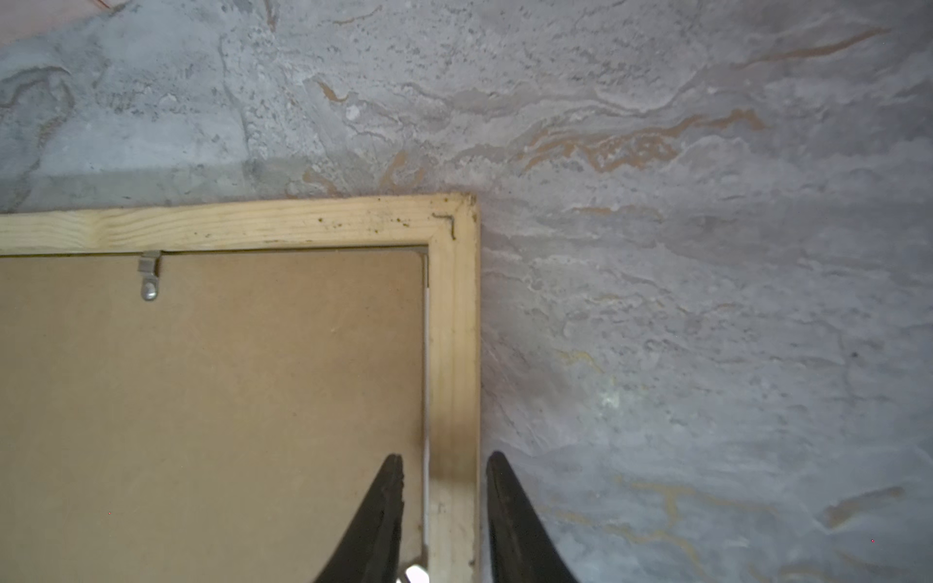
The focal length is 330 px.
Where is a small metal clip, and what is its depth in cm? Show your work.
Position in the image: (150, 258)
Edge pixels: (146, 300), (149, 251)
Size in pixels = √((149 − 146)² + (300 − 251)²) = 49 px
Real size ≈ 2.0 cm
Depth = focal length × real size ÷ size in pixels = 330 × 2.0 ÷ 49 = 13.5 cm
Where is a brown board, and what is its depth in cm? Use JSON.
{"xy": [205, 416], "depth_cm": 13.0}
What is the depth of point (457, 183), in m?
0.121
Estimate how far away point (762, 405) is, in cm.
10.3
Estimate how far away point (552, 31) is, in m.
0.115
